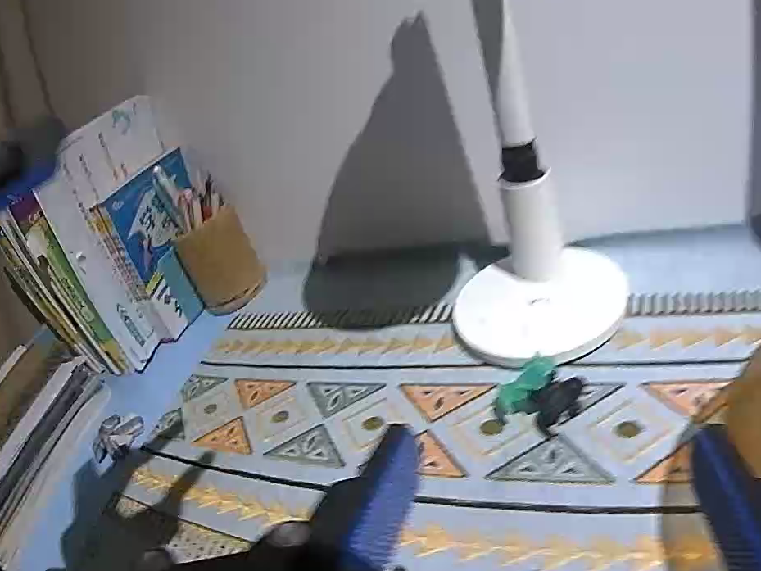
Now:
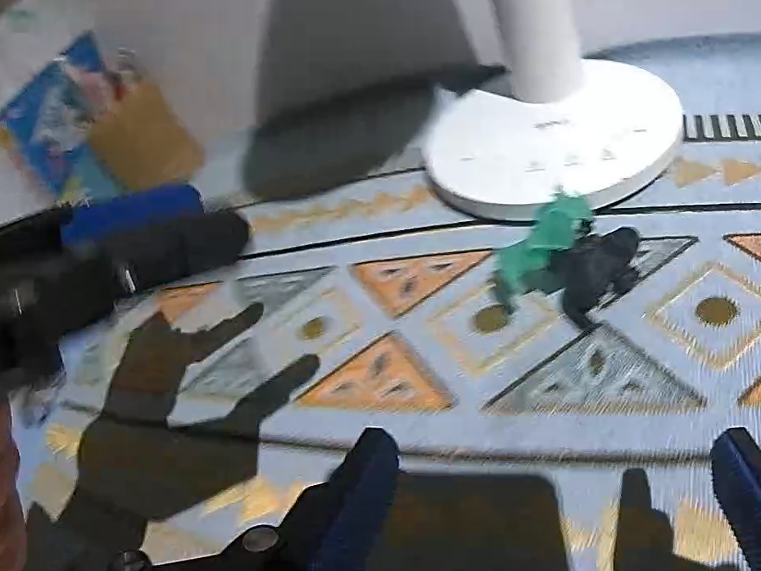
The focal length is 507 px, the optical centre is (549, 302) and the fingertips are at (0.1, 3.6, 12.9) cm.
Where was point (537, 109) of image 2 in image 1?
[530, 287]
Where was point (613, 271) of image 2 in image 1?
[567, 403]
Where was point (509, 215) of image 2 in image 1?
[505, 362]
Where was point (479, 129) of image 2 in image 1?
[490, 298]
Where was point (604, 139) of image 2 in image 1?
[571, 313]
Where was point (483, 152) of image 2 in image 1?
[492, 316]
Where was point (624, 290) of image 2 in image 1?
[574, 415]
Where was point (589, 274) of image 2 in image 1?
[552, 405]
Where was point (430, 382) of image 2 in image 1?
[452, 461]
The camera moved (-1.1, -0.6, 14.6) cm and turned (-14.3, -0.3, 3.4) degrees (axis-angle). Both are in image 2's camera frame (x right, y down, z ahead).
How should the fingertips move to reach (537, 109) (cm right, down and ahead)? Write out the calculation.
Same point in image 1: (530, 287)
Lens distortion: too large to triangulate
Estimated depth ≈ 30.1 cm
Right of the camera ≈ -0.7 cm
Down from the camera ≈ -12.1 cm
From the fingertips = (right, down, depth) - fingertips = (-0.7, -12.1, 30.1) - (0.1, 3.6, 12.9) = (-0.8, -15.7, 17.2) cm
If I closed now, would that point be between the fingertips? no
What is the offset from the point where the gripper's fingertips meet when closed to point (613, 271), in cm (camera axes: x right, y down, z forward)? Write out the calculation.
Same point in image 1: (567, 403)
Lens distortion: small
Without the rotation = (567, 403) rotated by (14.3, 0.3, -3.4) degrees = (571, 274)
Disparity in x = 571 - 613 = -42 px
Pixels from centre = 571 - 549 = 22 px
Depth = (focal length * move right - pixels from centre * move ahead) / disparity = (507 * (-1.1) - 22 * 14.6) / (-42) = (-557.7 - 321.2) / (-42) = -878.9 / (-42) = 20.9 cm
Right of the camera = (x - centre x) * depth / focal length = (613 - 549) * 20.9 / 507 = 2.6 cm
Down from the camera = (y - centre y) * depth / focal length = (271 - 302) * 20.9 / 507 = -1.3 cm
From the fingertips = (right, down, depth) - fingertips = (2.6, -1.3, 20.9) - (0.1, 3.6, 12.9) = (2.5, -4.9, 8.0) cm
If I closed now, would that point be between the fingertips? no
